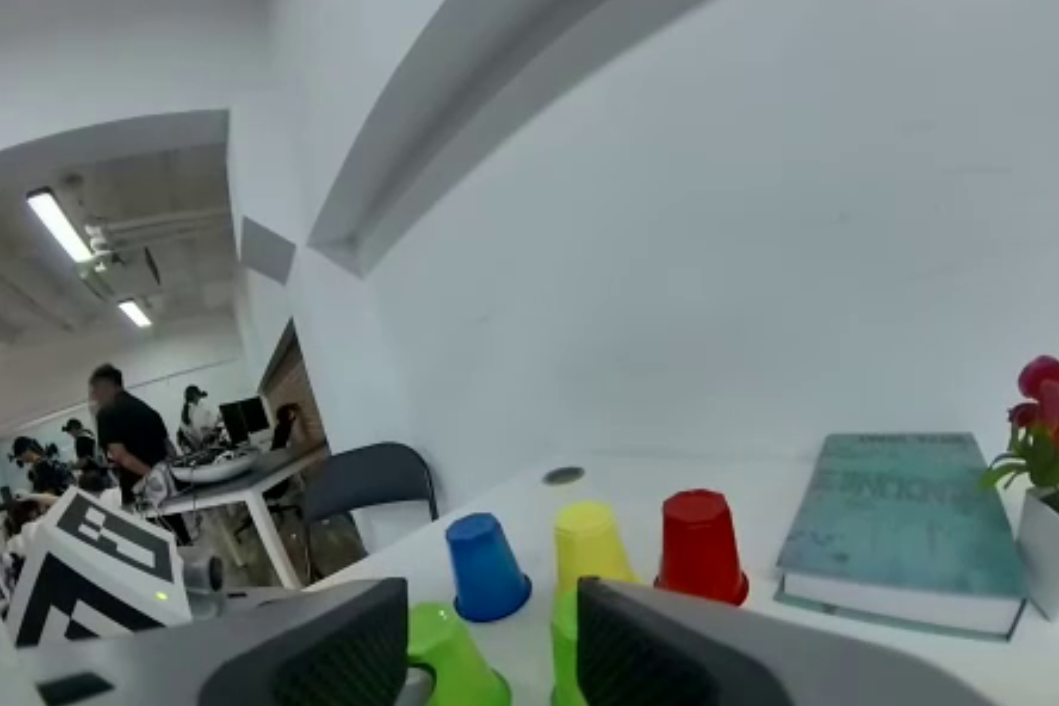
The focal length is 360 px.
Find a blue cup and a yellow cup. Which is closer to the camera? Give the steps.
Blue cup: at (490, 583), depth ≈ 28.3 cm
Yellow cup: at (590, 547), depth ≈ 24.7 cm
Compare the depths: 24.7 < 28.3
Closer to the camera: yellow cup
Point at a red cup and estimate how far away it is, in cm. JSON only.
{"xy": [702, 564], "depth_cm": 21.3}
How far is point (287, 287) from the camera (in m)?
1.293
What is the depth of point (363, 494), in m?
1.044
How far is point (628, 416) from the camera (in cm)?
54.1
